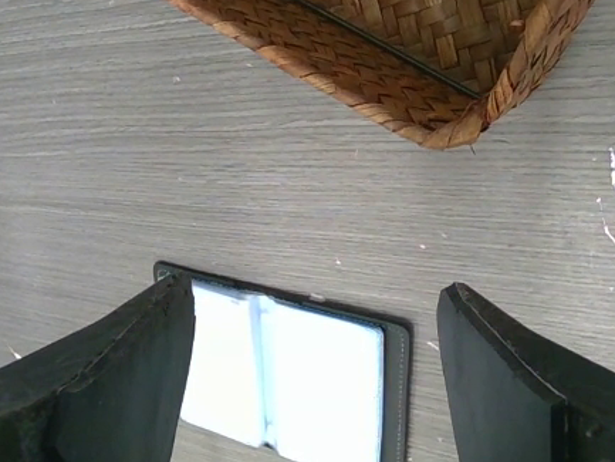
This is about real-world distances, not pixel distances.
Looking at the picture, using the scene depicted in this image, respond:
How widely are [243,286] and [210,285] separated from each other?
20 millimetres

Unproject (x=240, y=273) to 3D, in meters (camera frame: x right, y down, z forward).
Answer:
(-0.036, 0.023, 0.334)

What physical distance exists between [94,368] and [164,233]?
269 mm

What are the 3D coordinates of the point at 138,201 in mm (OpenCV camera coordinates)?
(-96, -17, 354)

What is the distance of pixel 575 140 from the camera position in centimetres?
22.9

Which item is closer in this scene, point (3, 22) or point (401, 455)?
point (401, 455)

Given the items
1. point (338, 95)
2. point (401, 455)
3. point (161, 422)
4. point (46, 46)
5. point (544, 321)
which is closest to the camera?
point (161, 422)

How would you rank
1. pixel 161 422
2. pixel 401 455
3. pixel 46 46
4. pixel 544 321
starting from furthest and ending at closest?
pixel 46 46 → pixel 401 455 → pixel 544 321 → pixel 161 422

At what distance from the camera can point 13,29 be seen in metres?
0.36

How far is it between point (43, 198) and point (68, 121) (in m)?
0.06

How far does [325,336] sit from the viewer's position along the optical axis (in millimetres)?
310

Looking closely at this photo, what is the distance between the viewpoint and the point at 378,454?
0.32m

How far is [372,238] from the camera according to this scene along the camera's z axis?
28.7cm

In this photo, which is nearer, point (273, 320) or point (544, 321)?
point (544, 321)

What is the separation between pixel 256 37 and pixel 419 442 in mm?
219

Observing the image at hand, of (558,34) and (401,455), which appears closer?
(558,34)

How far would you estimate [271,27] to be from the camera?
0.697 feet

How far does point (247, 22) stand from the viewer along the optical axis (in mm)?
205

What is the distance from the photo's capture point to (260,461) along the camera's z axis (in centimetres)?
37.8

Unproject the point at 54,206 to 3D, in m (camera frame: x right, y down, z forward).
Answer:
(-0.160, -0.015, 0.392)

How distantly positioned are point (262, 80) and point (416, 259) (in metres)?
0.11

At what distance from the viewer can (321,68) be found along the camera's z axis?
19.3 cm

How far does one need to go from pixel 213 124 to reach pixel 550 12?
0.19 metres
